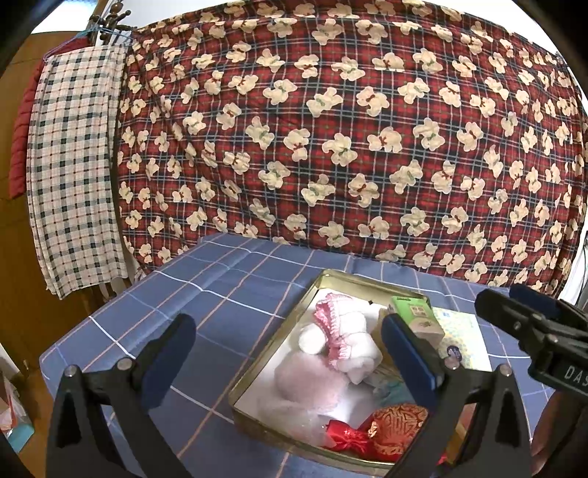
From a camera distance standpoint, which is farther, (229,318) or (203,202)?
(203,202)

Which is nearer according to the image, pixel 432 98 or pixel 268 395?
pixel 268 395

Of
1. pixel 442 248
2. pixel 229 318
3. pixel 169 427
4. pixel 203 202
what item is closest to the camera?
pixel 169 427

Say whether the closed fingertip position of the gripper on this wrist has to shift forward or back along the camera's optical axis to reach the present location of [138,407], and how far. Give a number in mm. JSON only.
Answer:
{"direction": "back", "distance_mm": 86}

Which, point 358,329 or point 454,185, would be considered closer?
point 358,329

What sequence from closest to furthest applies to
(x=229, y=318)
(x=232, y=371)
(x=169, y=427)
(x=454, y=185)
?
1. (x=169, y=427)
2. (x=232, y=371)
3. (x=229, y=318)
4. (x=454, y=185)

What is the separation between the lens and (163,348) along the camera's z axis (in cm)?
7.4

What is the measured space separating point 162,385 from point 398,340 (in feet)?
0.337

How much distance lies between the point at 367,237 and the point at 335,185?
146 millimetres

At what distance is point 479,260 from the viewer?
0.448 m

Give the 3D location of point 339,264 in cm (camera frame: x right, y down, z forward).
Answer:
(12.2, 3.0, 51.4)

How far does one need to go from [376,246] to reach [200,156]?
0.522 meters

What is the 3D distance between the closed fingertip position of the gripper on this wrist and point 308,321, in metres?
0.209

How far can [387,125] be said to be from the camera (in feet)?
1.272

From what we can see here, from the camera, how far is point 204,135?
0.506m

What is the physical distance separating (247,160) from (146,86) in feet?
1.698

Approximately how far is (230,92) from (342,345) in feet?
1.906

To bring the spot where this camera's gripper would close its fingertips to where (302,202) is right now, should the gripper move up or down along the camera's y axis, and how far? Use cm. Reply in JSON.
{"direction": "up", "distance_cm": 14.9}

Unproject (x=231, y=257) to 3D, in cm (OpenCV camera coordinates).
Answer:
(-12.8, 1.4, 50.6)

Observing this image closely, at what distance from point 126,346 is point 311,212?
0.465 m

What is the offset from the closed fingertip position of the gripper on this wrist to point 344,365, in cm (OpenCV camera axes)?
(5.5, 7.3, 5.8)

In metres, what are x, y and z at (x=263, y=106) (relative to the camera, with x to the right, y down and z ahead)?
(-0.056, -0.337, 0.441)

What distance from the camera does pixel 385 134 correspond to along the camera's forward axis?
0.399m

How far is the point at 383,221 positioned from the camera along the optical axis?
0.484 meters

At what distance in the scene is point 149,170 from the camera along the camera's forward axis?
24.80 inches

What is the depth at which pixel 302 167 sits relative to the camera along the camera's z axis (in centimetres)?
48.2

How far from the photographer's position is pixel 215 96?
1.518ft
